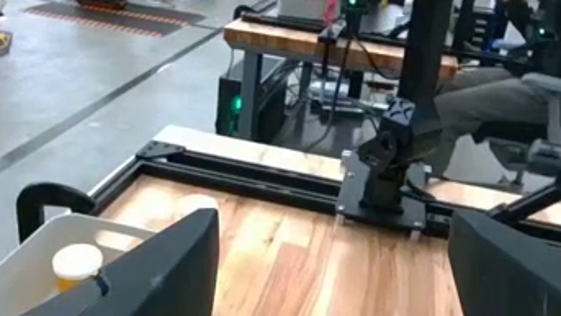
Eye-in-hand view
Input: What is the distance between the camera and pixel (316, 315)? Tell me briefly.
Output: Approximately 58.6 cm.
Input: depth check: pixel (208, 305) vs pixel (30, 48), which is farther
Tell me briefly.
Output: Pixel (30, 48).
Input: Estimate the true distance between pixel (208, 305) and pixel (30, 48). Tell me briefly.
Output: It comes to 435.1 cm.
